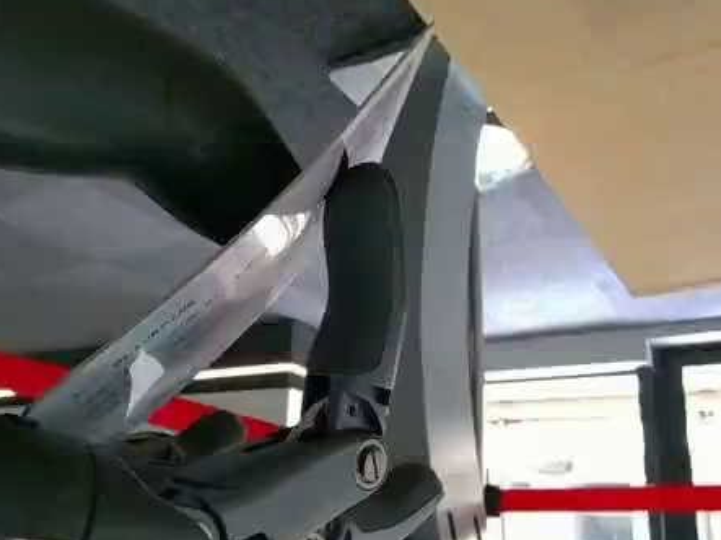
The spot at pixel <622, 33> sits 28.7 centimeters from the camera.
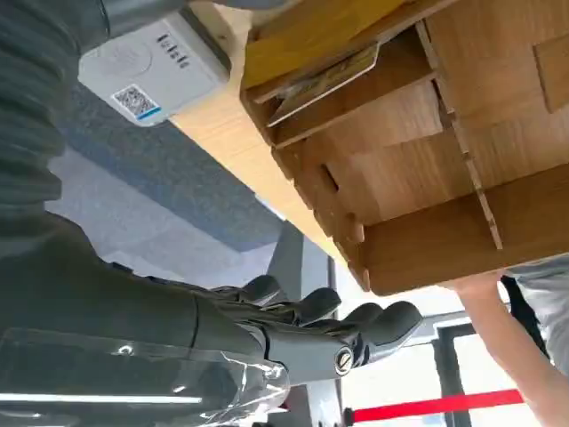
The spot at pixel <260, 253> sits 225.7 centimeters from the camera.
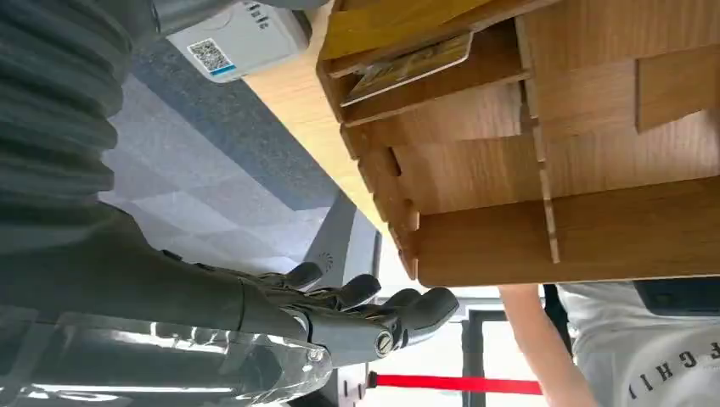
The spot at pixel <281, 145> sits 167.6 centimeters from the camera.
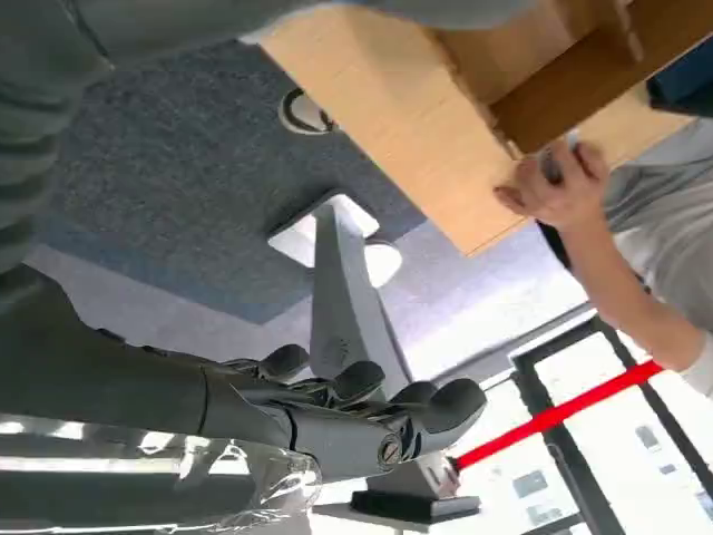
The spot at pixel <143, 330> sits 200.1 centimeters from the camera.
